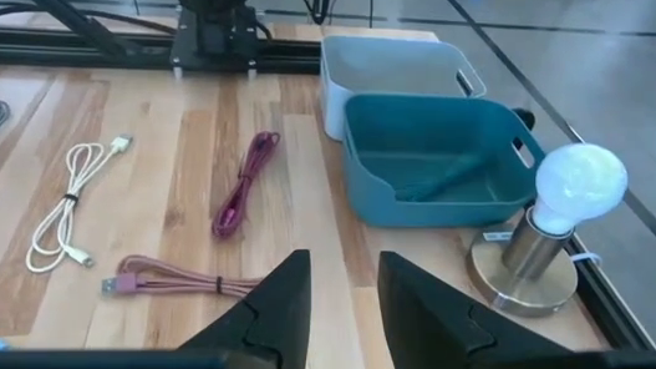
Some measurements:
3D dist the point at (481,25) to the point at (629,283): 225.7cm
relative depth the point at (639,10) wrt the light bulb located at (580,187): 349.4cm
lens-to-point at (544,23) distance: 333.8cm
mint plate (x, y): not in view
